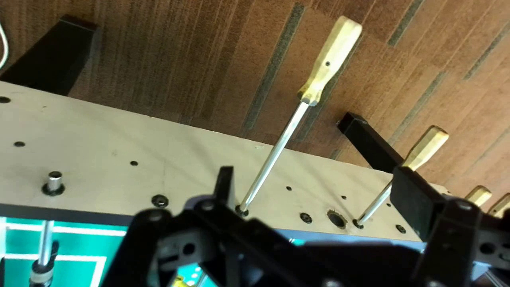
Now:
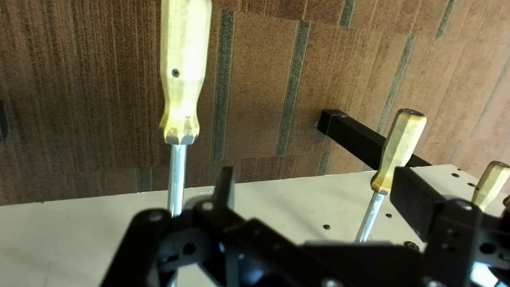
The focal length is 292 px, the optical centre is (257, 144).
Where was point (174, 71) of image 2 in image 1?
[327, 62]
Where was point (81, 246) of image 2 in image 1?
[184, 154]
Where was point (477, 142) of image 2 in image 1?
[468, 181]
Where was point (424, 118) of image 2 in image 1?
[446, 135]
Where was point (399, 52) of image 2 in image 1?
[428, 82]
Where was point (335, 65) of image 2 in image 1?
[371, 77]
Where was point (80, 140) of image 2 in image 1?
[145, 76]
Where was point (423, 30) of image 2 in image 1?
[455, 68]
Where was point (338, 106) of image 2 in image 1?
[361, 112]
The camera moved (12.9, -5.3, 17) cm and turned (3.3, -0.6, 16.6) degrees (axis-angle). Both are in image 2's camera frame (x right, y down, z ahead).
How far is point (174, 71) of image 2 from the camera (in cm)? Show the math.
Match in image 1: (327, 62)
Lens distortion: small
Without the rotation = (327, 62) rotated by (-3.3, 0.6, -16.6) degrees = (305, 63)
Disparity in x = 305 - 174 = 131 px
Pixels from centre = 305 - 257 = 48 px
Depth = (focal length * move right - pixels from centre * move ahead) / disparity = (292 * 12.9 - 48 * 17) / 131 = (3766.8 - 816) / 131 = 2950.8 / 131 = 22.5 cm
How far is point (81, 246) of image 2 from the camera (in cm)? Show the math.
Match in image 1: (184, 154)
Lens distortion: small
Without the rotation = (184, 154) rotated by (-3.3, 0.6, -16.6) degrees = (195, 191)
Disparity in x = 195 - 81 = 114 px
Pixels from centre = 195 - 257 = -62 px
Depth = (focal length * move right - pixels from centre * move ahead) / disparity = (292 * 12.9 - (-62) * 17) / 114 = (3766.8 - (-1054)) / 114 = 4820.8 / 114 = 42.3 cm
